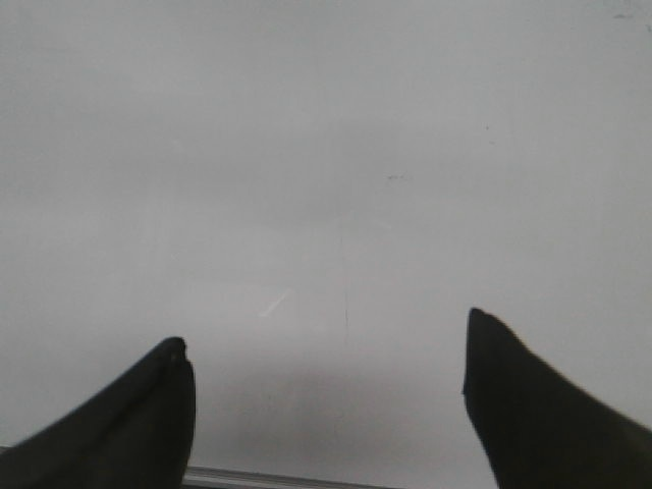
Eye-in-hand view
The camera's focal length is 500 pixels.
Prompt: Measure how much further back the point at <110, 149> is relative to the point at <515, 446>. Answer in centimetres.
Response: 19.0 cm

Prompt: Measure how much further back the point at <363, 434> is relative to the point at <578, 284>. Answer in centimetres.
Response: 6.6 cm

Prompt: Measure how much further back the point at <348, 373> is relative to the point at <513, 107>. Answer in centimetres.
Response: 8.2 cm

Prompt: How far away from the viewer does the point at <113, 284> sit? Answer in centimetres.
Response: 32.1 cm

